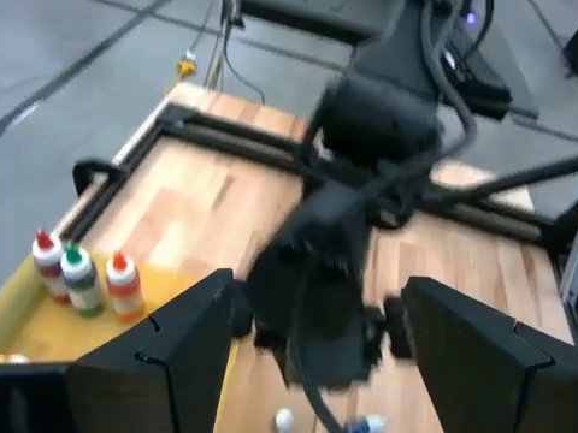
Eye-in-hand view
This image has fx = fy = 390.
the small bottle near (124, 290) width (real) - 0.030 m
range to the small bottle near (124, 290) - 0.418 m
